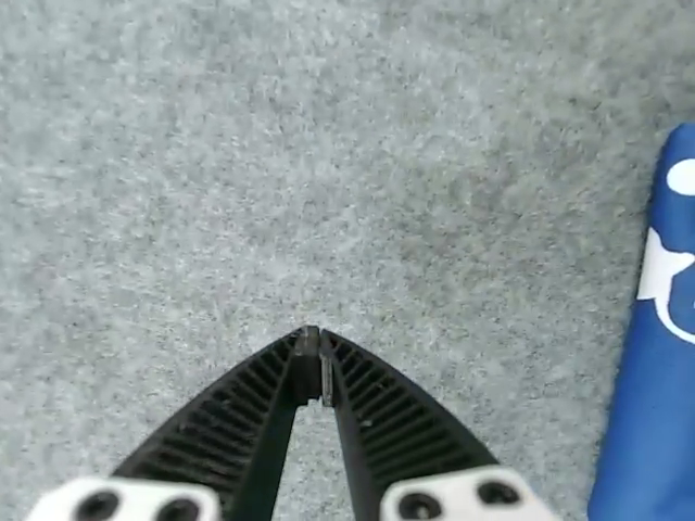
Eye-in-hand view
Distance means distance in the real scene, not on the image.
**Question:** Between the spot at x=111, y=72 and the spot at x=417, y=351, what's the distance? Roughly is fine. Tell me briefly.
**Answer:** About 131 millimeters, straight-line.

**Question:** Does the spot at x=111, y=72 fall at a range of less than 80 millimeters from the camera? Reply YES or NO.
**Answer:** NO

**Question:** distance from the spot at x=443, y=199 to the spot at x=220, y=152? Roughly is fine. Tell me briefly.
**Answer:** Close to 70 millimeters.

